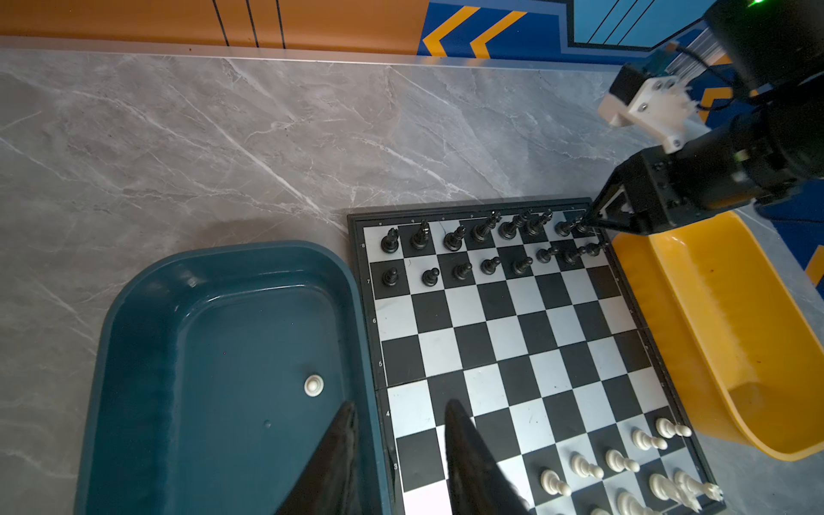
Q1. How deep is the dark blue plastic tray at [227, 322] relative to the fingertips, in the gripper's pointing direction? I need it in cm.
A1. 14.3 centimeters

Q2. Does the board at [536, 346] lie closer than 16 centimeters to the tips of the claw?
A2. no

Q3. need to line up on the white pawn at [616, 462], how much each way
I need it in cm.
A3. 19.3 centimeters right, then 18.4 centimeters down

Q4. In the approach direction, what's the distance between the fingertips and the white pawn at [616, 462]? I need it in cm.
A4. 8.8 centimeters

Q5. Work out how far left or right the dark blue plastic tray is from the claw. I need it in cm.
A5. 15.1 centimeters left

